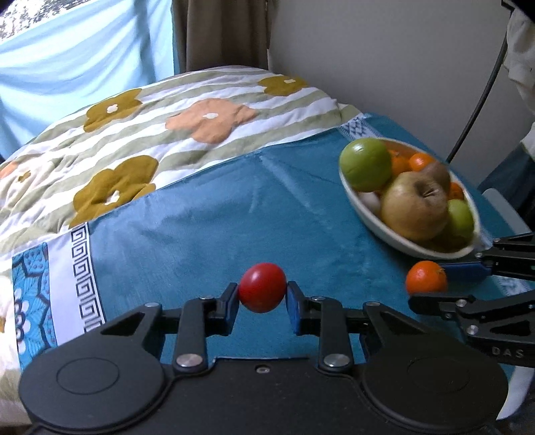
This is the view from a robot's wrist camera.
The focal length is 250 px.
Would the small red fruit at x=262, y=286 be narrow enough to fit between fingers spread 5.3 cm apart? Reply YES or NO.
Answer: YES
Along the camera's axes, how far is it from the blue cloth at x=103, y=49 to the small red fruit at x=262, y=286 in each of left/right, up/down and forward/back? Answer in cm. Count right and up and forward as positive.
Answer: [85.6, -100.6, -70.9]
